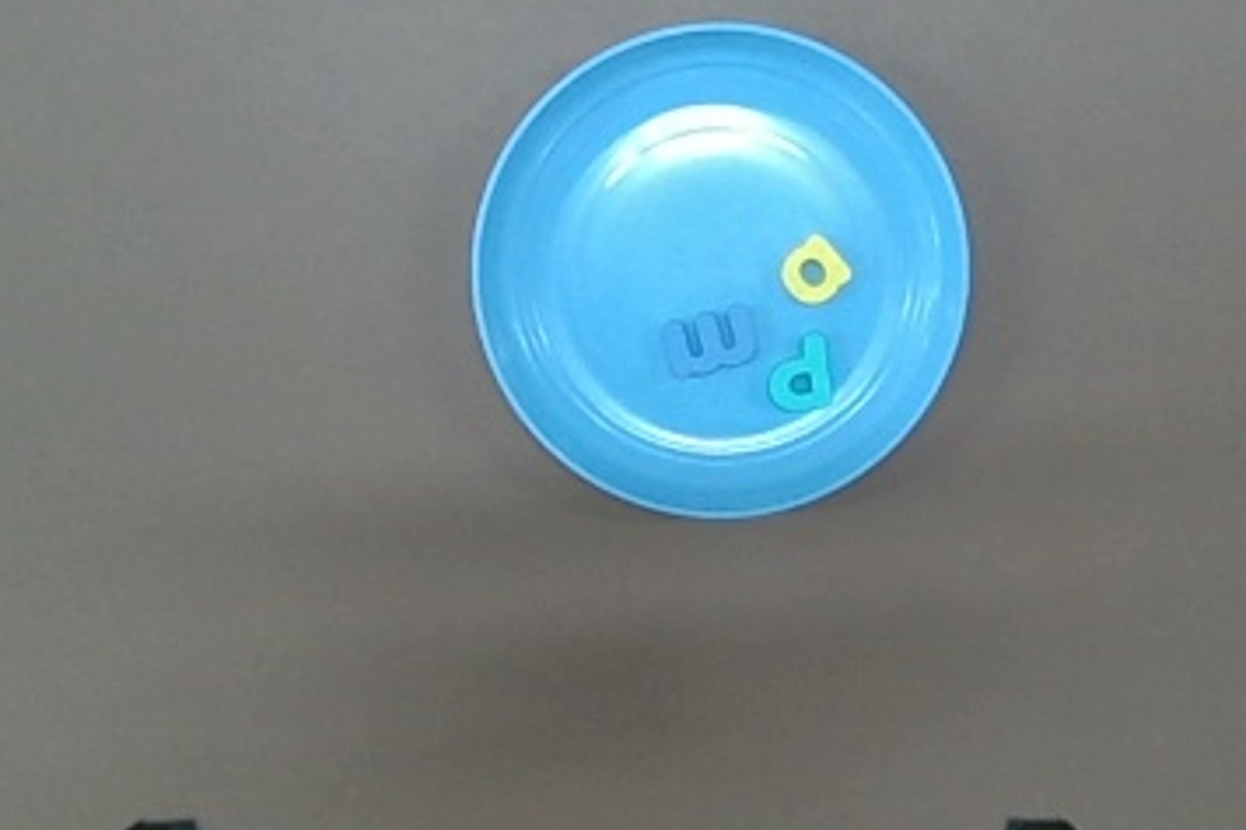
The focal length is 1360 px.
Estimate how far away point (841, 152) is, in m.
0.551
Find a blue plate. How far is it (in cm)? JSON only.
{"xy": [719, 243], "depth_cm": 55.6}
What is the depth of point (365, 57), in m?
0.552
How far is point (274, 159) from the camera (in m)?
0.556
